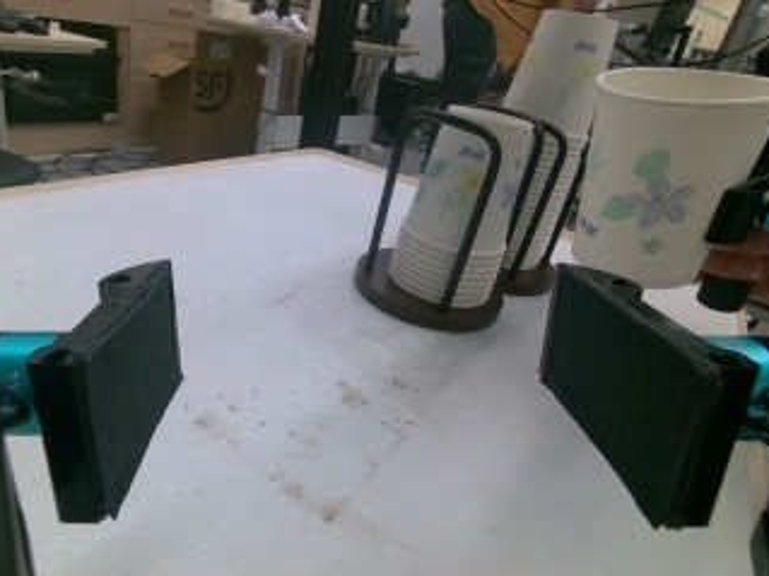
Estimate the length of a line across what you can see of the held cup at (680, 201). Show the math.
True size ~ 9.7 cm
Endpoints: (667, 288), (700, 72)
Apparent size = sqrt((700 - 667)**2 + (288 - 72)**2) = 219 px
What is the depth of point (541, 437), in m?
0.26
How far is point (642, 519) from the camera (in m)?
0.22
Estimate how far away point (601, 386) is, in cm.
8.8
